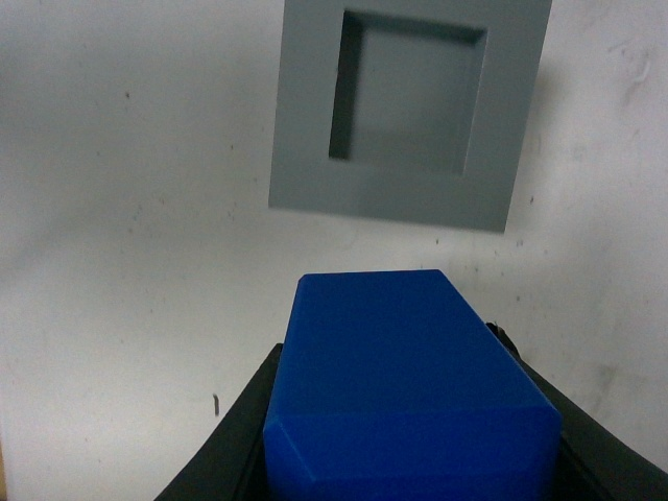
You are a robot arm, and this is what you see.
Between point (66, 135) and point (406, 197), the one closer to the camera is point (406, 197).
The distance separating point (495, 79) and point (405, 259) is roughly 0.117 meters.
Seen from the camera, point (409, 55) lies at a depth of 0.157 meters.
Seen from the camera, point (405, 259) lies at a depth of 0.244 meters.
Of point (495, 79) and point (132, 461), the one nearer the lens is point (495, 79).
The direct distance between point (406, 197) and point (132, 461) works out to 0.252 meters.
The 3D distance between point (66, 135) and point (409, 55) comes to 0.184 meters.
